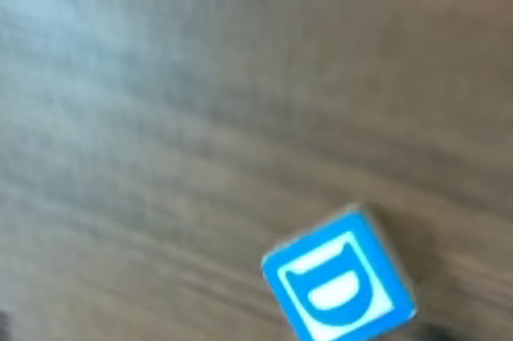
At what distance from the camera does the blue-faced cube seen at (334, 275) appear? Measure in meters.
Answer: Looks like 0.179 meters.
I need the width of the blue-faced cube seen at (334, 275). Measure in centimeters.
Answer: Just about 3.3 centimeters.
